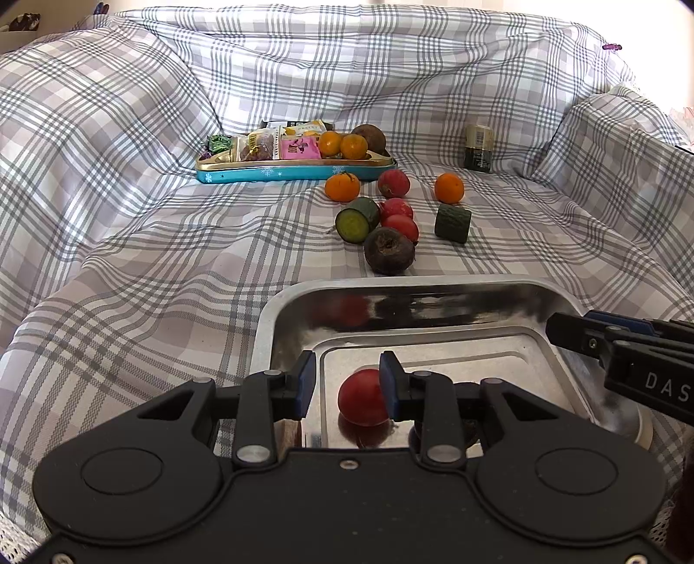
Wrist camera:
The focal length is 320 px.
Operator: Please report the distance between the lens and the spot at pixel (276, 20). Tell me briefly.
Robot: The spot at pixel (276, 20) sits 17 inches from the camera.
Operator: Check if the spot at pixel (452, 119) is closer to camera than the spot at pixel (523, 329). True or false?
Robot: False.
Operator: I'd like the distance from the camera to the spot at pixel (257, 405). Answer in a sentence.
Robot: From where the picture was taken, the spot at pixel (257, 405) is about 3 inches away.
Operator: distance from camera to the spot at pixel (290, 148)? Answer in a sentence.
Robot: From the lens, the spot at pixel (290, 148) is about 17 inches away.
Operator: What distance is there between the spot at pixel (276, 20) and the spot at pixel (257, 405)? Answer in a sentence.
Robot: The straight-line distance between the spot at pixel (276, 20) and the spot at pixel (257, 405) is 25 inches.
